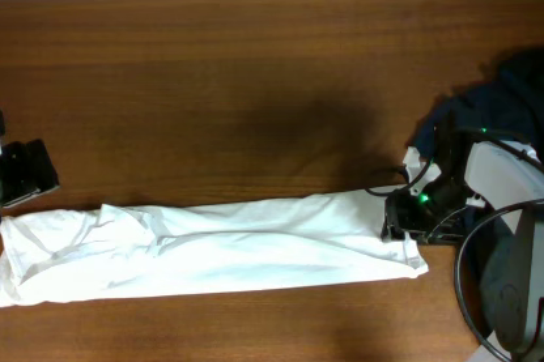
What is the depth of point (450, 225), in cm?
83.8
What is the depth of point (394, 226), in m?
0.85
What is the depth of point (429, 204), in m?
0.80
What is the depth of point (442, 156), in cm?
71.6
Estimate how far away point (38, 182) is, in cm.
70.8
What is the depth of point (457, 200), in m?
0.76
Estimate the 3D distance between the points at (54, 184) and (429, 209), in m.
0.49
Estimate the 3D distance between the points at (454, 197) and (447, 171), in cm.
5.3
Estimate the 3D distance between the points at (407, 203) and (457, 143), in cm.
16.4
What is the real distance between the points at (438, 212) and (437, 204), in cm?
1.3
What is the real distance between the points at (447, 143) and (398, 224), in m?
0.17
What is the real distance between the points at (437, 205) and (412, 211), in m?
0.05
